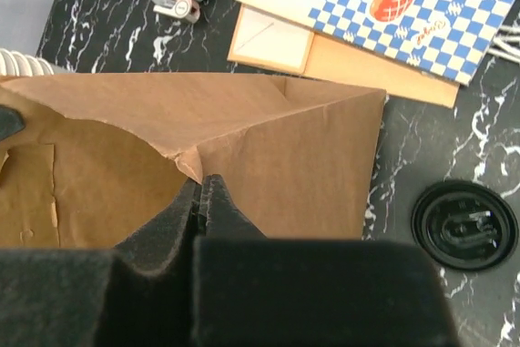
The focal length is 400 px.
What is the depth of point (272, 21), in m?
0.487
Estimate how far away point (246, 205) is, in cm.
17.8
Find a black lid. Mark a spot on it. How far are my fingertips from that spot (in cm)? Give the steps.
Where the fingertips would meet: at (202, 182), depth ~ 14.9 cm
Black lid: at (463, 218), depth ~ 36.7 cm
Forward = object depth - fingertip depth = 36.7 - 14.9 = 21.8 cm
Right of the fingertips ~ 23.2 cm
Down from the fingertips ~ 6.0 cm
Distance = sqrt(forward**2 + right**2 + down**2) = sqrt(21.8**2 + 23.2**2 + 6.0**2) = 32.4 cm
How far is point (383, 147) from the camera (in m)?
0.429
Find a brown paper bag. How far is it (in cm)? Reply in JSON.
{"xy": [50, 172], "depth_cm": 24.2}
